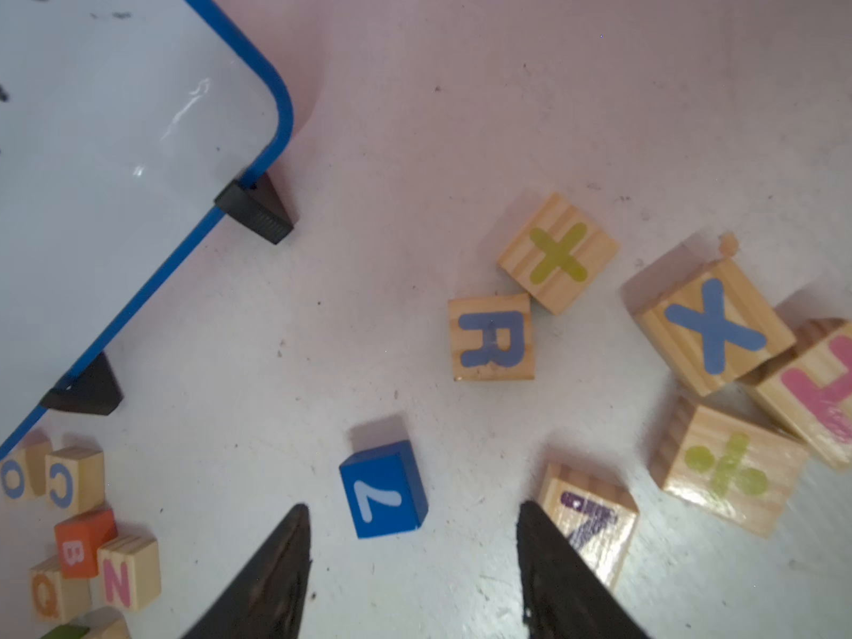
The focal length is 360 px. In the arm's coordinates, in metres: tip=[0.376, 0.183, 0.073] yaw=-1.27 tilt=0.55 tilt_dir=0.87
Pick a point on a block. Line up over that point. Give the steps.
Block: at (561, 249)
Going straight down, the gripper lands at: (466, 446)
Error right in the image ≈ 0.036 m
Error up in the image ≈ 0.074 m
Image right, in the arm's axes = (cos(yaw), sin(yaw)) = (cos(-1.27), sin(-1.27)) = (0.296, -0.955)
Image up, in the arm's axes = (-sin(yaw), cos(yaw)) = (0.955, 0.296)
Move = error right × image right + error up × image up = 0.036 × (0.296, -0.955) + 0.074 × (0.955, 0.296) = (0.081, -0.012) m
Goal = tip + move = (0.376, 0.183) + (0.081, -0.012) = (0.457, 0.171) m
Distance to move = √(0.081² + (-0.012)²) = 0.082 m
Lined up before moving (within 0.02 m)? 0.082 ≥ 0.02, so no
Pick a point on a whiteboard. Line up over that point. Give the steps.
Whiteboard: at (139, 114)
Going straight down, the gripper lands at: (466, 446)
Error right in the image ≈ -0.105 m
Error up in the image ≈ 0.117 m
Image right, in the arm's axes = (cos(yaw), sin(yaw)) = (cos(-1.27), sin(-1.27)) = (0.296, -0.955)
Image up, in the arm's axes = (-sin(yaw), cos(yaw)) = (0.955, 0.296)
Move = error right × image right + error up × image up = -0.105 × (0.296, -0.955) + 0.117 × (0.955, 0.296) = (0.081, 0.135) m
Goal = tip + move = (0.376, 0.183) + (0.081, 0.135) = (0.457, 0.318) m
Distance to move = √(0.081² + 0.135²) = 0.157 m
Lined up before moving (within 0.02 m)? 0.157 ≥ 0.02, so no
